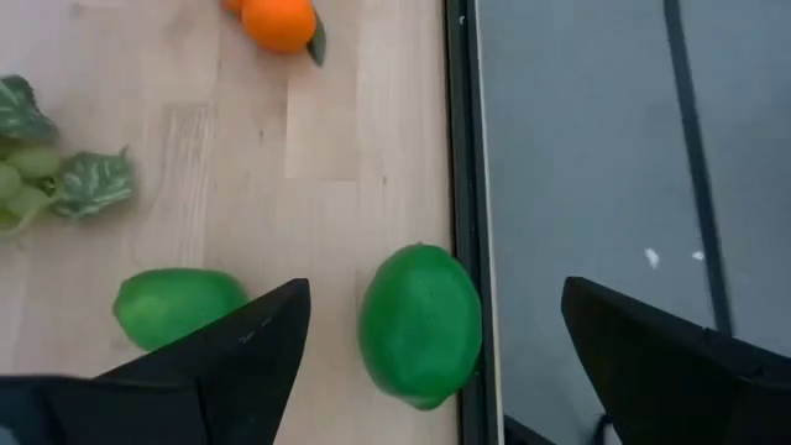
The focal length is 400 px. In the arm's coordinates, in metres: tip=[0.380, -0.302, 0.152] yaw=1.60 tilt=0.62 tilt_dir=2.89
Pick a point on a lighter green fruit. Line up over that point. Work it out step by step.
Lighter green fruit: pixel (181, 307)
Spot straight below the gripper: (377, 307)
Error right in the image ≈ -0.099 m
Error up in the image ≈ -0.001 m
Image right, in the arm's axes = (cos(yaw), sin(yaw)) = (cos(1.60), sin(1.60)) = (-0.029, 1.000)
Image up, in the arm's axes = (-sin(yaw), cos(yaw)) = (-1.000, -0.029)
Move = error right × image right + error up × image up = -0.099 × (-0.029, 1.000) + (-0.001) × (-1.000, -0.029) = (0.004, -0.099) m
Target = tip + move = (0.380, -0.302) + (0.004, -0.099) = (0.384, -0.401) m
Length of the move = √(0.004² + (-0.099)²) = 0.099 m
Lined up already (within 0.02 m)? 0.099 ≥ 0.02, so no
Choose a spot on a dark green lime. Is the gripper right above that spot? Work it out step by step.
Dark green lime: pixel (420, 324)
Spot straight below the gripper: (377, 307)
Error right in the image ≈ 0.021 m
Error up in the image ≈ -0.010 m
Image right, in the arm's axes = (cos(yaw), sin(yaw)) = (cos(1.60), sin(1.60)) = (-0.029, 1.000)
Image up, in the arm's axes = (-sin(yaw), cos(yaw)) = (-1.000, -0.029)
Move = error right × image right + error up × image up = 0.021 × (-0.029, 1.000) + (-0.010) × (-1.000, -0.029) = (0.009, 0.021) m
Target = tip + move = (0.380, -0.302) + (0.009, 0.021) = (0.389, -0.281) m
Length of the move = √(0.009² + 0.021²) = 0.023 m
Lined up (within 0.02 m)? 0.023 ≥ 0.02, so no
